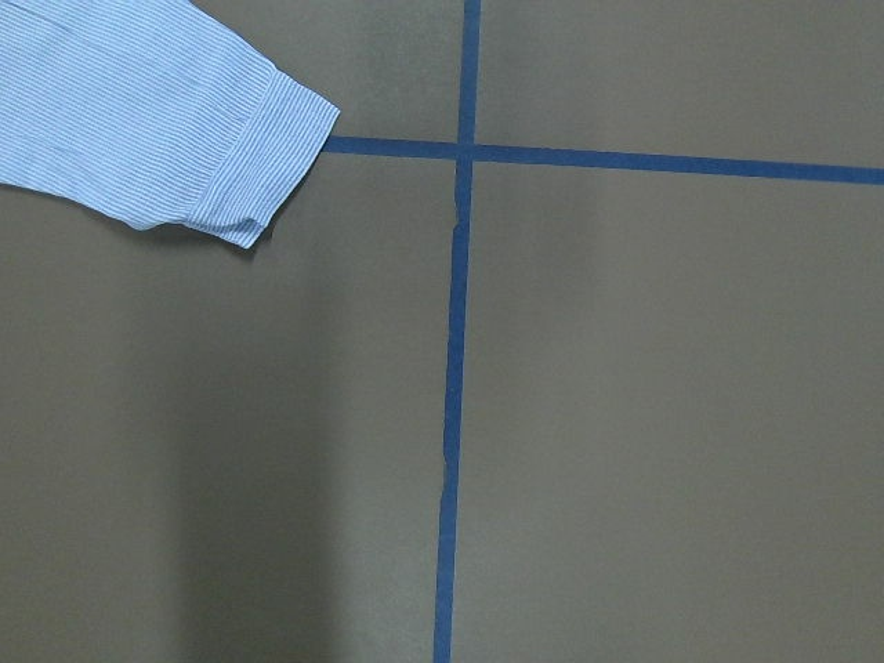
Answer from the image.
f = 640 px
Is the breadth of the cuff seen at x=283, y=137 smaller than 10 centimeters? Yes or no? yes
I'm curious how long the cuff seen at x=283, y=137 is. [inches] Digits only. 4.0
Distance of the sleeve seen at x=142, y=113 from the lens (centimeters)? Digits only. 37.5
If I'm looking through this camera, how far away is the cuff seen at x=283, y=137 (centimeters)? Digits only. 37.5
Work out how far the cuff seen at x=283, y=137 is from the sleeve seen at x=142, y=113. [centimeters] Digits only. 8.4
